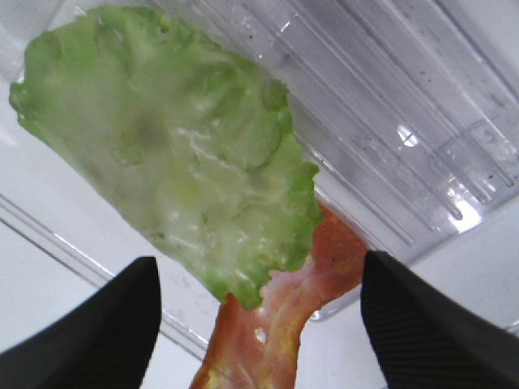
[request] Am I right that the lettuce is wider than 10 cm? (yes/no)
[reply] no
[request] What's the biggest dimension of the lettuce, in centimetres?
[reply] approximately 10.6 cm
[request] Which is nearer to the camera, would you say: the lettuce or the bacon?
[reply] the lettuce
